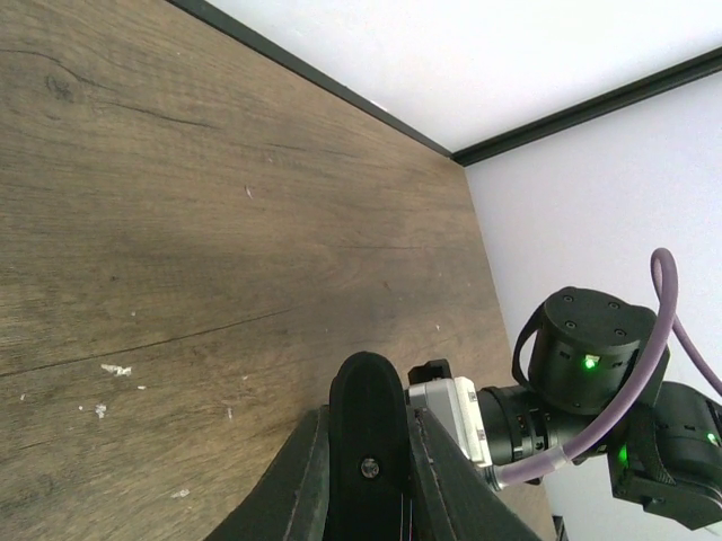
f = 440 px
> the depth at the surface at (262, 134), in cm?
35.2 cm
> Given the surface at (308, 280) and the surface at (47, 169), return the one closer to the camera.
the surface at (47, 169)
> Estimate depth: the surface at (688, 161). Report lengths in cm.
72.8 cm
> Say which is nearer to the lens: the surface at (111, 517) or the surface at (172, 433).
the surface at (111, 517)
> What is the depth value of the surface at (404, 417), in cm?
7.9 cm
> distance from the surface at (404, 417) to the surface at (111, 517), in cm?
18.3 cm
